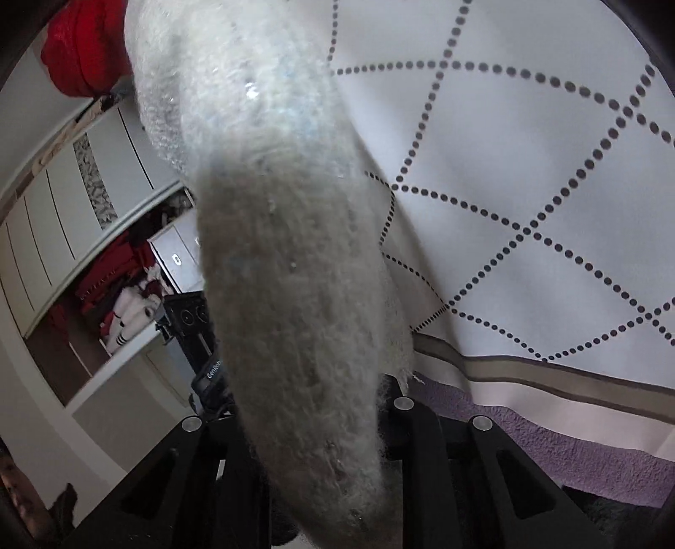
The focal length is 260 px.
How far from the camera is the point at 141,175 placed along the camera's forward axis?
113.5cm

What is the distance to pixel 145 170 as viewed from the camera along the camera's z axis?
3.743ft

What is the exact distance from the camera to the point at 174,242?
1423 millimetres

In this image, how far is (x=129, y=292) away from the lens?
4.392 ft

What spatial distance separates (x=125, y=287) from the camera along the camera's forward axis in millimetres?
1315

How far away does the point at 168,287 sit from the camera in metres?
1.486

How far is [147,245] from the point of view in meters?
1.351

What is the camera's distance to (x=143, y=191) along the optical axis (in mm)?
1171

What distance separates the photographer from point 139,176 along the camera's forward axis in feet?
3.700
